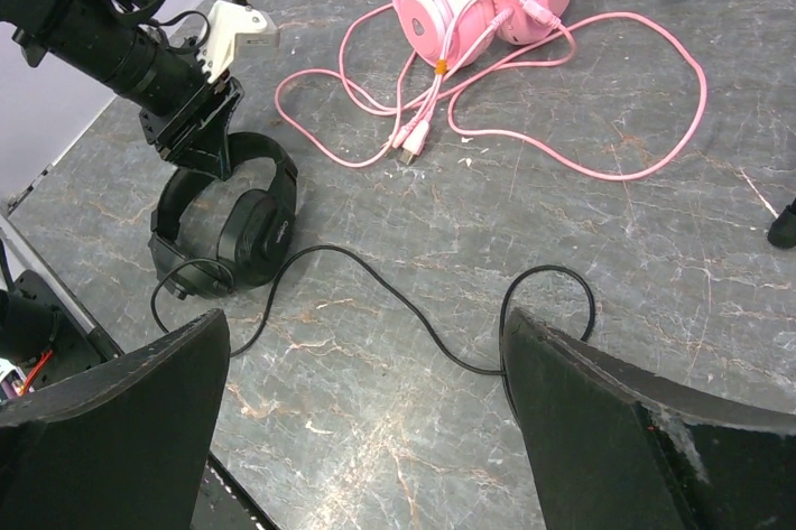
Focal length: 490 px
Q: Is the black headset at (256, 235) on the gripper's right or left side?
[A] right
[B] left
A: B
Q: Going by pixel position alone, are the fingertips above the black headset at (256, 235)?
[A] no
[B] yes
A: A
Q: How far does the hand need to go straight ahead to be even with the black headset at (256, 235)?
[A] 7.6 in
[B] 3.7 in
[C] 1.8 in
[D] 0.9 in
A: A
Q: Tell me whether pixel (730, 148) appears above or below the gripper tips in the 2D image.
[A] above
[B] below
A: A
